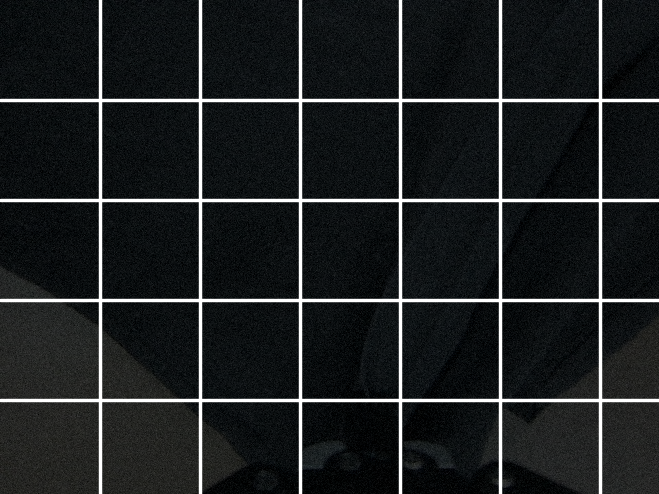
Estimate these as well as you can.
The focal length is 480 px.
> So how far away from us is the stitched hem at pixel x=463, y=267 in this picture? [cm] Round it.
15
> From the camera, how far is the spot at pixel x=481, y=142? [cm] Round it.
16
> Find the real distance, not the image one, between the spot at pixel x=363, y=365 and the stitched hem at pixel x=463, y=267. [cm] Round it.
4
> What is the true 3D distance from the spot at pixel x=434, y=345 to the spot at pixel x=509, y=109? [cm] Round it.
8
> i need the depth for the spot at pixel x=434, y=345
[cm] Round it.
15
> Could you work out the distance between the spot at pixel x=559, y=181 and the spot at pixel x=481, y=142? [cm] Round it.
3
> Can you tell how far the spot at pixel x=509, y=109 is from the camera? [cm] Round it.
16
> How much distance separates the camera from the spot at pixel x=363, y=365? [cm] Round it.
15
